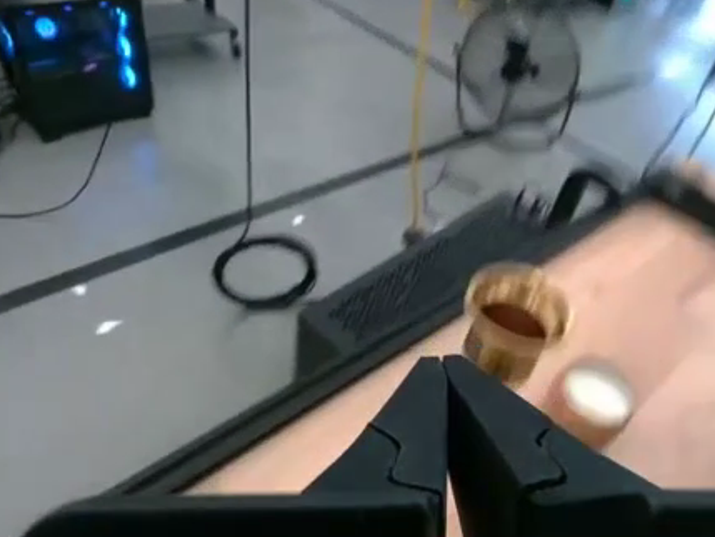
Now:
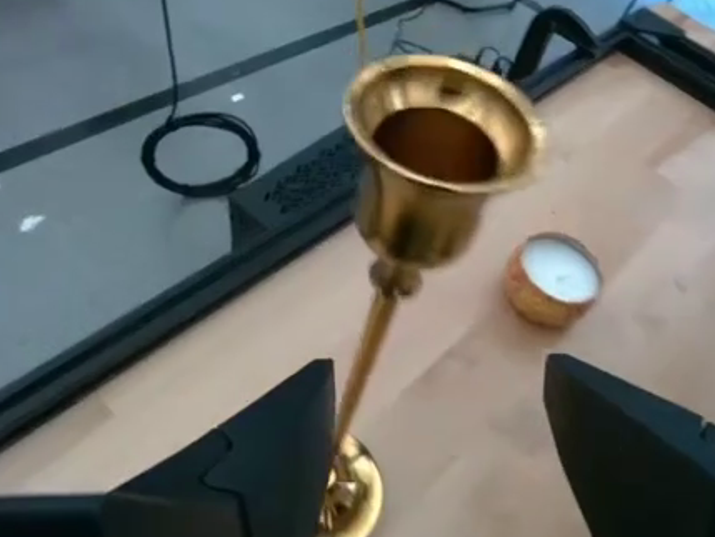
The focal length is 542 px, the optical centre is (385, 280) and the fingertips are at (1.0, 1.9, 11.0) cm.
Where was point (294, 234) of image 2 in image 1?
[365, 356]
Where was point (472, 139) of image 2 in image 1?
[529, 321]
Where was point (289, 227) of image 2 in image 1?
[362, 351]
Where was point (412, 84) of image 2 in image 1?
[500, 290]
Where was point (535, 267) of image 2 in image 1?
[576, 391]
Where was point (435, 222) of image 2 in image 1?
[508, 367]
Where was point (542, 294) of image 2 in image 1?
[579, 416]
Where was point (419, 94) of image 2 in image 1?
[503, 296]
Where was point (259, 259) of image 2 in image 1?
[334, 378]
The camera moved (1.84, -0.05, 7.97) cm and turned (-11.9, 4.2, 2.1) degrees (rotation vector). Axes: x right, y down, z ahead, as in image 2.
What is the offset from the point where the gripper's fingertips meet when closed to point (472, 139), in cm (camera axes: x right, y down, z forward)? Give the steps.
Same point in image 1: (529, 321)
Lens distortion: small
Corrected for the turn = (529, 321) rotated by (11.9, -4.2, -2.1) degrees = (487, 204)
Parallax in y = 204 - 139 = 65 px
Pixels from centre = 204 - 280 = -76 px
Depth = (focal length * move down - pixels from centre * move ahead) / parallax = (542 * (-0.05) - (-76) * 7.97) / 65 = (-27.1 - (-605.72)) / 65 = 578.62 / 65 = 8.9 cm
Right of the camera = (x - centre x) * depth / focal length = (472 - 385) * 8.9 / 542 = 1.4 cm
Down from the camera = (y - centre y) * depth / focal length = (139 - 280) * 8.9 / 542 = -2.3 cm
From the fingertips = (right, down, depth) - fingertips = (1.4, -2.3, 8.9) - (1.0, 1.9, 11.0) = (0.4, -4.2, -2.1) cm
If I closed now, would that point be between the fingertips? no
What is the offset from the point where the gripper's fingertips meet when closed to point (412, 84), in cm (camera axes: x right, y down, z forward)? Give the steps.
Same point in image 1: (500, 290)
Lens distortion: small
Corrected for the turn = (500, 290) rotated by (11.9, -4.2, -2.1) degrees = (459, 173)
Parallax in y = 173 - 84 = 89 px
Pixels from centre = 173 - 280 = -107 px
Depth = (focal length * move down - pixels from centre * move ahead) / parallax = (542 * (-0.05) - (-107) * 7.97) / 89 = (-27.1 - (-852.79)) / 89 = 825.69 / 89 = 9.3 cm
Right of the camera = (x - centre x) * depth / focal length = (412 - 385) * 9.3 / 542 = 0.5 cm
Down from the camera = (y - centre y) * depth / focal length = (84 - 280) * 9.3 / 542 = -3.4 cm
From the fingertips = (right, down, depth) - fingertips = (0.5, -3.4, 9.3) - (1.0, 1.9, 11.0) = (-0.5, -5.3, -1.7) cm
If I closed now, would that point be between the fingertips? no
